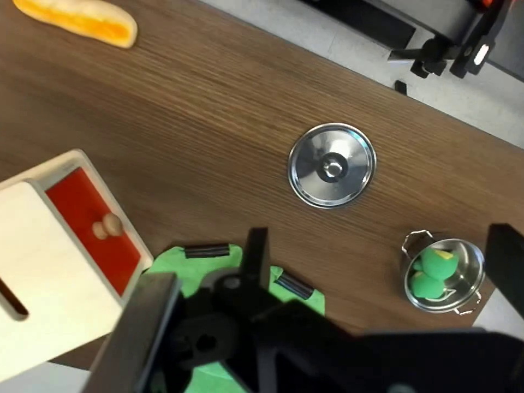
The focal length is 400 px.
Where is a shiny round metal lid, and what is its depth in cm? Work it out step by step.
Location: (332, 162)
Edge pixels: (299, 196), (362, 133)
Size in pixels = sqrt((362 - 299)**2 + (196 - 133)**2) = 89 px
Actual size ~ 9.8 cm
Depth = focal length * actual size / size in pixels = 400 * 9.8 / 89 = 44.0 cm
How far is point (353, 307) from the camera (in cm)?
50.9
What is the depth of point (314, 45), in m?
1.017
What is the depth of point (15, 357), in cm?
37.4
